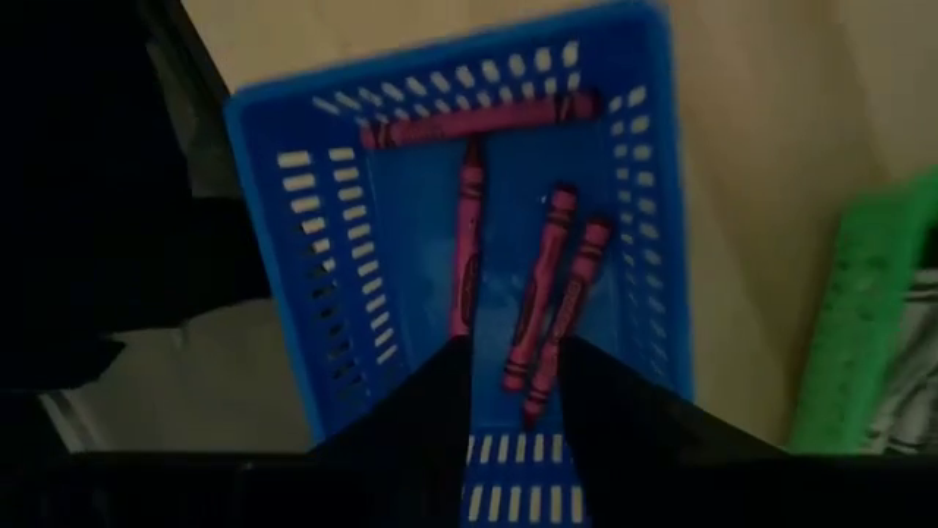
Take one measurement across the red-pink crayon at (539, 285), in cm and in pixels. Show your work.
Real size ≈ 8.2 cm
Endpoints: (510, 389), (568, 186)
Size in the image = √((568 - 510)² + (389 - 186)²) = 211 px
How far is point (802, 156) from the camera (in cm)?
14.6
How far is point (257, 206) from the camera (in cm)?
13.2
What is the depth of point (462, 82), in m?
0.130
